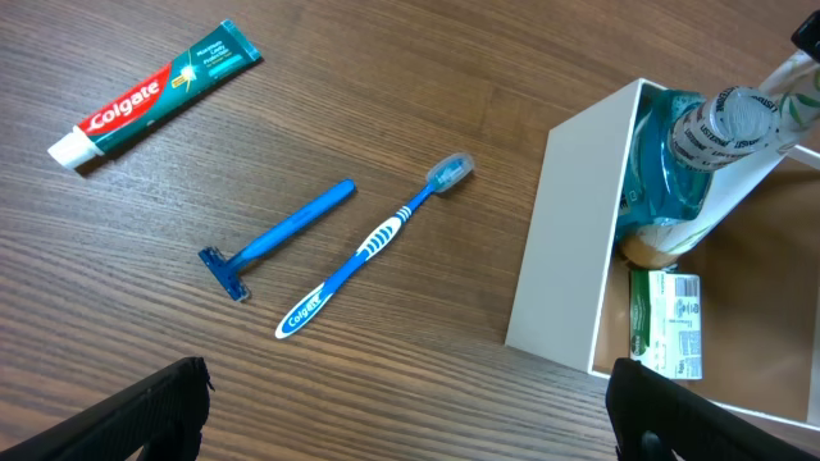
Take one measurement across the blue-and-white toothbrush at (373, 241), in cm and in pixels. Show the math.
True size ≈ 18.7 cm
Opposite edges: (276, 332), (468, 154)
Size in pixels = √((468 − 276)² + (332 − 154)²) = 262 px
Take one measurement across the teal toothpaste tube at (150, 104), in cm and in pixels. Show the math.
True size ≈ 14.2 cm
Opposite edges: (63, 166), (245, 37)
Size in pixels = √((245 − 63)² + (166 − 37)²) = 223 px
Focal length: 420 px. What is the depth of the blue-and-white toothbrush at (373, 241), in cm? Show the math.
Depth = focal length × true size / size in pixels = 420 × 18.7 / 262 = 30.0 cm
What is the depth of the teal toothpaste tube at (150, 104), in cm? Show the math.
Depth = focal length × true size / size in pixels = 420 × 14.2 / 223 = 26.7 cm
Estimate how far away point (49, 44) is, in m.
0.268
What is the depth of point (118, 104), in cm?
25.8
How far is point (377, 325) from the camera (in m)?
0.302
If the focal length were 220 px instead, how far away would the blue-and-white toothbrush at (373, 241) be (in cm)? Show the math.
Depth = focal length × true size / size in pixels = 220 × 18.7 / 262 = 15.7 cm
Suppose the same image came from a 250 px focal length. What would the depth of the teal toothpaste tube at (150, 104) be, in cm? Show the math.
Depth = focal length × true size / size in pixels = 250 × 14.2 / 223 = 15.9 cm
